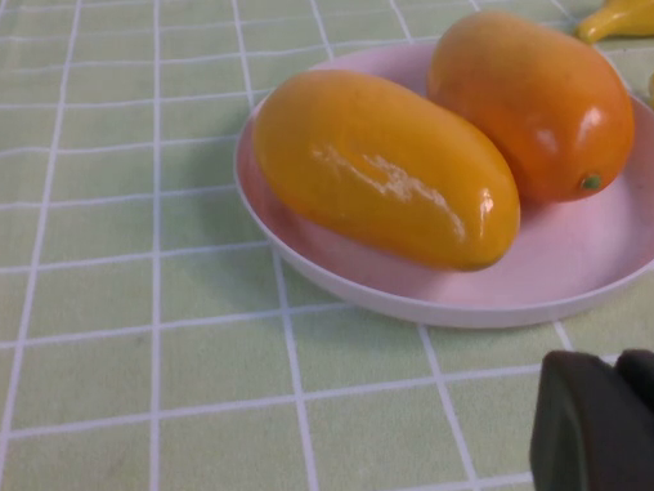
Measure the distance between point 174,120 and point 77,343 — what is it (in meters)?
0.144

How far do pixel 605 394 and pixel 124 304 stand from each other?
223 millimetres

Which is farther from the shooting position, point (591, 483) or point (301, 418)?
point (301, 418)

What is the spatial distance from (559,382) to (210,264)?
214 millimetres

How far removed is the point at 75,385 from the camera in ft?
0.858

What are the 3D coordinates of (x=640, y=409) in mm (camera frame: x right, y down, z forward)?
(36, 19, 92)

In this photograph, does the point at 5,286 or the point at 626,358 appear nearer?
the point at 626,358

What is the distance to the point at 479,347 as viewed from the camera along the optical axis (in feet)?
0.892

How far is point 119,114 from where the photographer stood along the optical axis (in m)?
0.386

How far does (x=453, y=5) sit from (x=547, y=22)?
5.6 cm

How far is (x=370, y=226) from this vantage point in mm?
274

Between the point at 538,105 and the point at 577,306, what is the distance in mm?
75

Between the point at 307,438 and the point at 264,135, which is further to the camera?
the point at 264,135

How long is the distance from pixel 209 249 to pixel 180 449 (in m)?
0.092

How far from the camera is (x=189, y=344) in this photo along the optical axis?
0.275 meters

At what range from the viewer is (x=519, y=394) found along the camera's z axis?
0.257 m

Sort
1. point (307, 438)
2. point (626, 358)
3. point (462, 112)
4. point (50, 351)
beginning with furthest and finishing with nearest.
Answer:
point (462, 112) → point (50, 351) → point (307, 438) → point (626, 358)

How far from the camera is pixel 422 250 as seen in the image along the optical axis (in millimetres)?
267

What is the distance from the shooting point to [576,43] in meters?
0.316

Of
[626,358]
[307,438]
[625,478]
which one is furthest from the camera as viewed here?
[307,438]

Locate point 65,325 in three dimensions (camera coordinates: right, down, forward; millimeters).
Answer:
(-95, 29, 282)

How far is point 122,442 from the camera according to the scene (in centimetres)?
24.5

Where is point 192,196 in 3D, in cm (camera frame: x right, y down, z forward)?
(-5.9, -2.1, 33.6)
